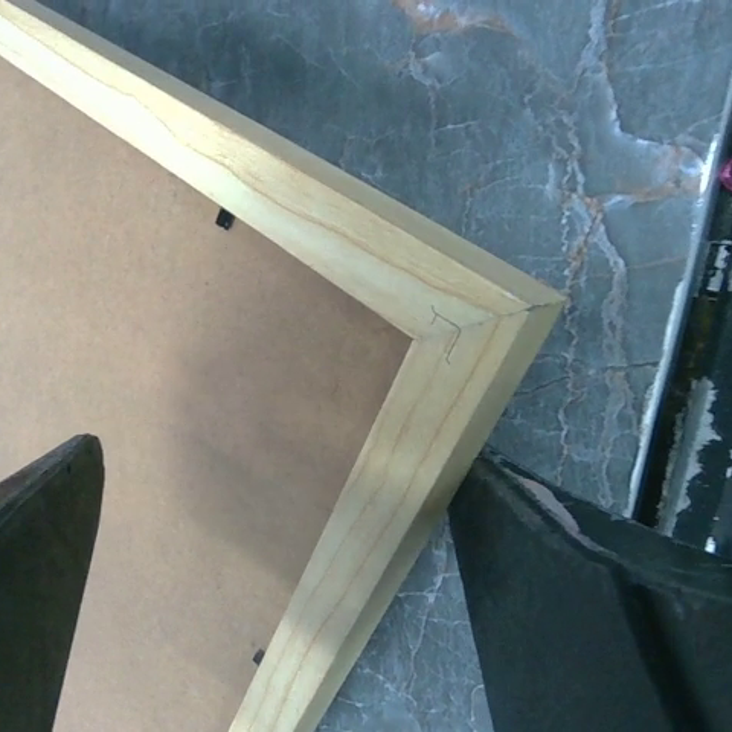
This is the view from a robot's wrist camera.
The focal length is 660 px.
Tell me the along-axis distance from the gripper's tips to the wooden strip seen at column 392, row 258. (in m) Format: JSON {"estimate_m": 0.011}
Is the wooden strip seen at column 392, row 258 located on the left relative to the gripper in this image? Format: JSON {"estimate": false}
